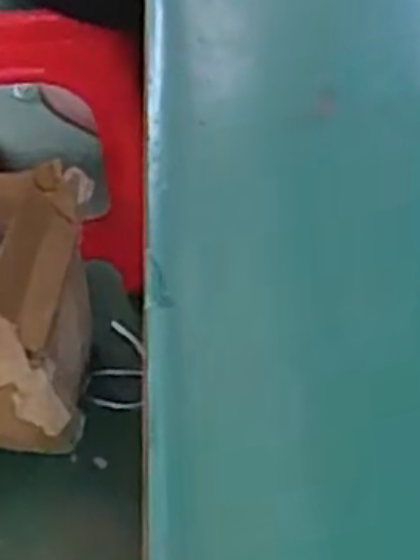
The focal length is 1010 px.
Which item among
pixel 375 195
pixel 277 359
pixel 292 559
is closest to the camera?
pixel 292 559

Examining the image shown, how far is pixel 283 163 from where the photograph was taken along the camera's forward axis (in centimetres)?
69.9

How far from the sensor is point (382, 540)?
54.2 cm

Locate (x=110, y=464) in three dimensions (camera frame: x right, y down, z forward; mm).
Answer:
(-140, 259, 1406)

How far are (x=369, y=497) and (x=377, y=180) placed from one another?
0.24 m

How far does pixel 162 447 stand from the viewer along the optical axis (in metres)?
0.55

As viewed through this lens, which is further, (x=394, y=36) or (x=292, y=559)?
(x=394, y=36)

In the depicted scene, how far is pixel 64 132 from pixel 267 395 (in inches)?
53.83

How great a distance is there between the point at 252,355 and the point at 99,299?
907 millimetres

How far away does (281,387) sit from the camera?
588 millimetres

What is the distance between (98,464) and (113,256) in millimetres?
301

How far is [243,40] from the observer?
0.77 metres

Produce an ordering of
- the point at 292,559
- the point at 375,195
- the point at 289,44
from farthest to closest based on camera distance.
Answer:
the point at 289,44 → the point at 375,195 → the point at 292,559

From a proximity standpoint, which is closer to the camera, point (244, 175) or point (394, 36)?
point (244, 175)

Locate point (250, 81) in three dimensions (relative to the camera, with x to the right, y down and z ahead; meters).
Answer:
(0.030, -0.143, 0.754)

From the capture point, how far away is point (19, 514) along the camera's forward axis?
138.6 centimetres

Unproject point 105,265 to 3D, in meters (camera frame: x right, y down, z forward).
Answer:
(-0.151, -0.019, 1.486)

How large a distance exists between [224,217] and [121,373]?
85.4 centimetres

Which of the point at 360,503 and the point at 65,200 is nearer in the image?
the point at 360,503

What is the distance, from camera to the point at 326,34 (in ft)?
2.59

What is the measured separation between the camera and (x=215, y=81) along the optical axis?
752mm

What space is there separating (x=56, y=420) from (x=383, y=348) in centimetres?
73.3

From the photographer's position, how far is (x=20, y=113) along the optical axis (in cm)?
185.2
